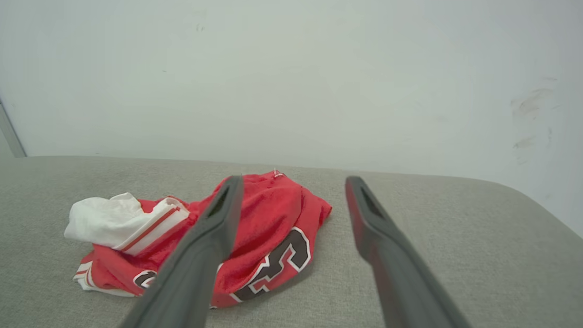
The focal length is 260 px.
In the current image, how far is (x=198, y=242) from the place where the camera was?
3.01 inches

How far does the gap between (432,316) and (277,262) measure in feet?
0.589

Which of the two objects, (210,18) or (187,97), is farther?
(187,97)

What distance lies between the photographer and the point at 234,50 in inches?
22.84

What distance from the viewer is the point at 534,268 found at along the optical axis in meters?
0.268

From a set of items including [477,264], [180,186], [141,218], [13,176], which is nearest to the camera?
[141,218]

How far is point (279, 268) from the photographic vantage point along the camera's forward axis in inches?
8.83

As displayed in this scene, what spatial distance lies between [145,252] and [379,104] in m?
0.533

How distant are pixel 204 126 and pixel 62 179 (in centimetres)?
31.3

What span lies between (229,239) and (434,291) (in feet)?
0.201

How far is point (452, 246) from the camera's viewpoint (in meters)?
0.294

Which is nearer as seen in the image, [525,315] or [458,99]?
[525,315]

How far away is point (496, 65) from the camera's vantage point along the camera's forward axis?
1.713 feet

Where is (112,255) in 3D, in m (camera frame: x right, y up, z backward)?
(-0.154, -0.079, -0.215)

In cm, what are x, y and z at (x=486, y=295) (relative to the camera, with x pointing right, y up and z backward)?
(18.7, -12.6, -23.7)

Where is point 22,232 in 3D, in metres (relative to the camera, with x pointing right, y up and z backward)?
(-0.336, -0.085, -0.301)

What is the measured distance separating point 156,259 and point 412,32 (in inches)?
23.16

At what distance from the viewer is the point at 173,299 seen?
60mm

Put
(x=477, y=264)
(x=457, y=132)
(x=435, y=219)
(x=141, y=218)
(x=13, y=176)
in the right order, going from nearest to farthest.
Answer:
(x=141, y=218), (x=477, y=264), (x=435, y=219), (x=13, y=176), (x=457, y=132)

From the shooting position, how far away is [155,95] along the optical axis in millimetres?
646

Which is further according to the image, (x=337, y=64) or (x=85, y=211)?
(x=337, y=64)

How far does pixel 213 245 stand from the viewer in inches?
3.09

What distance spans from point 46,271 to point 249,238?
0.228 meters
